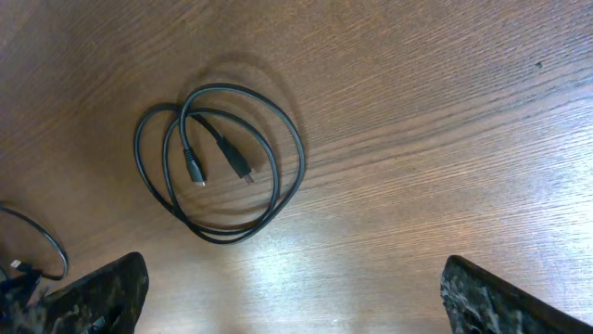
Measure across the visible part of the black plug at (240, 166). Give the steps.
Real size ≈ 5.5 cm
Edge pixels: (221, 137), (251, 183)
Apparent size = √((251 - 221)² + (183 - 137)²) = 55 px
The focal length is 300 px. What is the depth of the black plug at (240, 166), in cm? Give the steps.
Depth = focal length × real size / apparent size = 300 × 5.5 / 55 = 30.0 cm
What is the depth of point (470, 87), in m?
0.205
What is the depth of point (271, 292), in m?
0.372
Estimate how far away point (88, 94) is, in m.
0.328
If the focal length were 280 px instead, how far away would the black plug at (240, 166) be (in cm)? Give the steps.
Depth = focal length × real size / apparent size = 280 × 5.5 / 55 = 28.0 cm
